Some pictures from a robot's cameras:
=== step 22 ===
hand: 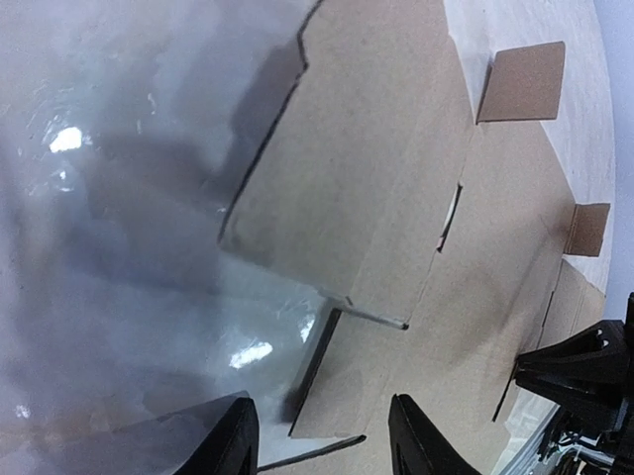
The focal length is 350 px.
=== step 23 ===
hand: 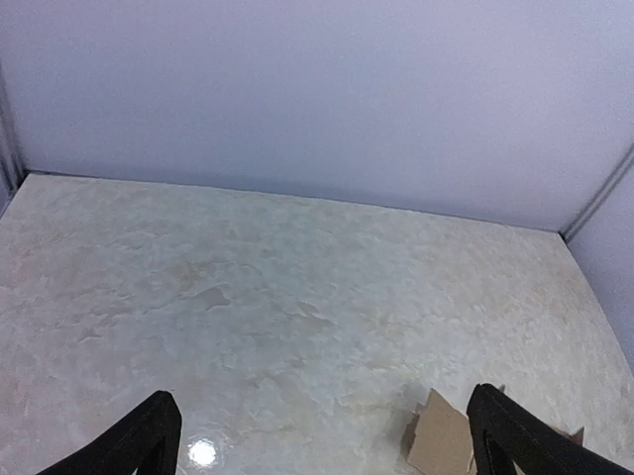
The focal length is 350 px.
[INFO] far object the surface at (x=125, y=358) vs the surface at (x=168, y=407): surface at (x=125, y=358)
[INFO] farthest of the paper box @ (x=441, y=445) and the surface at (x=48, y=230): surface at (x=48, y=230)
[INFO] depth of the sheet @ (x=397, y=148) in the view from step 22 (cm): 11.5
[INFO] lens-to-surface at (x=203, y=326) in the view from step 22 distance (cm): 8.5
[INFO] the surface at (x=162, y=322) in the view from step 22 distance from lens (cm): 7.9
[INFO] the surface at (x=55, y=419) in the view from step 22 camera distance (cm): 6.3
